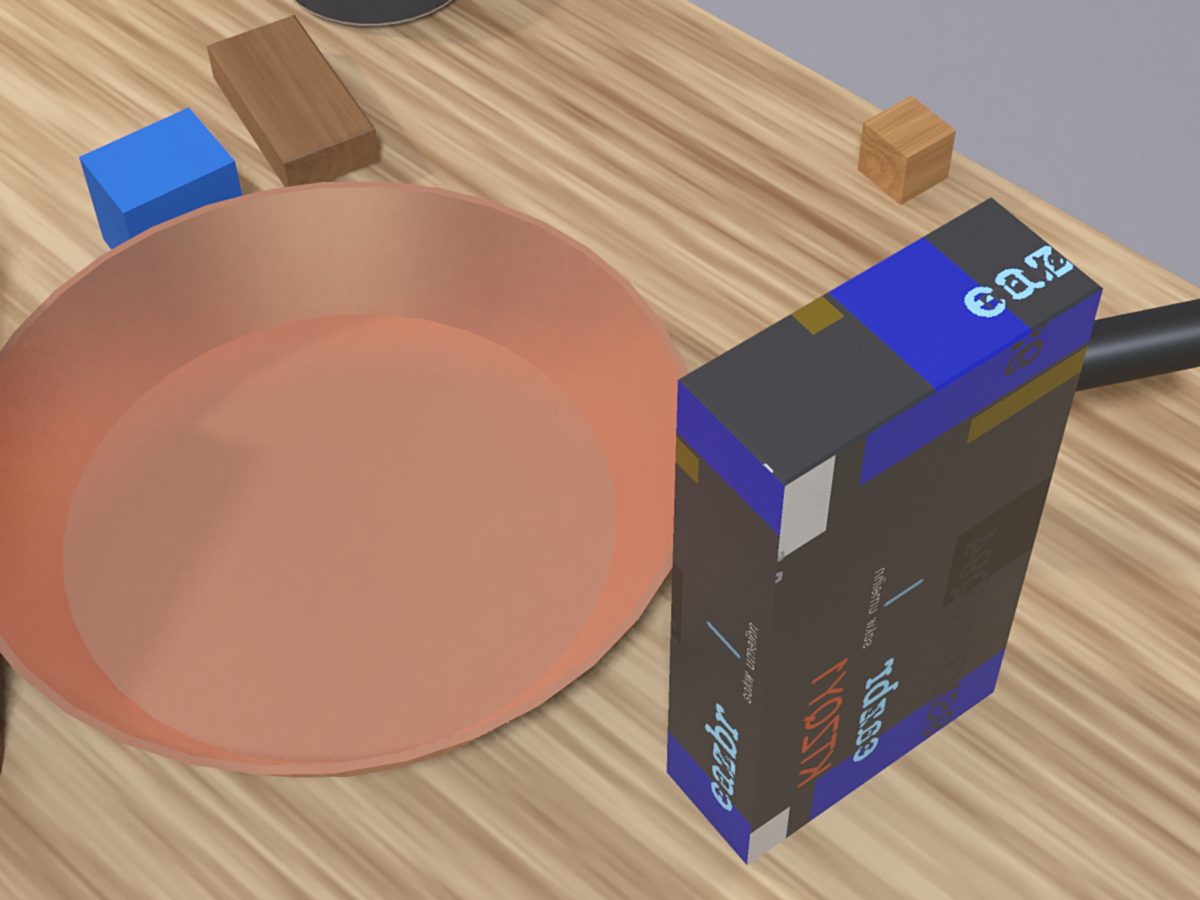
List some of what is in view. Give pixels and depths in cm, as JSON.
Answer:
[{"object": "pan", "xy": [349, 475], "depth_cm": 68.9}]

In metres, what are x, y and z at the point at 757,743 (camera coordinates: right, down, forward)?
(0.043, 0.079, 0.544)

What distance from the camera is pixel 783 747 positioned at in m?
0.556

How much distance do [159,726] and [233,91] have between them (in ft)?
0.940

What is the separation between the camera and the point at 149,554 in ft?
2.195

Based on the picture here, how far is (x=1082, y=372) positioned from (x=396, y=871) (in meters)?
0.264

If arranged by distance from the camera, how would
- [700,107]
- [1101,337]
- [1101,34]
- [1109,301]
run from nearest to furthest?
[1101,337], [1109,301], [700,107], [1101,34]

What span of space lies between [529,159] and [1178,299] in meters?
0.252

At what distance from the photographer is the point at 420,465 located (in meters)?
0.691

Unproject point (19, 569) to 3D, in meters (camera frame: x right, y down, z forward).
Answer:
(-0.186, 0.038, 0.643)

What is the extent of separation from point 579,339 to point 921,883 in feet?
0.731

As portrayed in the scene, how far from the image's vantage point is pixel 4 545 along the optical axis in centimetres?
64.3

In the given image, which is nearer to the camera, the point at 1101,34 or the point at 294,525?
the point at 294,525

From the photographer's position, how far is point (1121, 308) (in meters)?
0.737

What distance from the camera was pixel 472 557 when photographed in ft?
2.188

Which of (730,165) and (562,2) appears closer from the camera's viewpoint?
(730,165)

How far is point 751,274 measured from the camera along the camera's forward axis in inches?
29.53

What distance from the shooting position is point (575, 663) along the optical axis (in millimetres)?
604
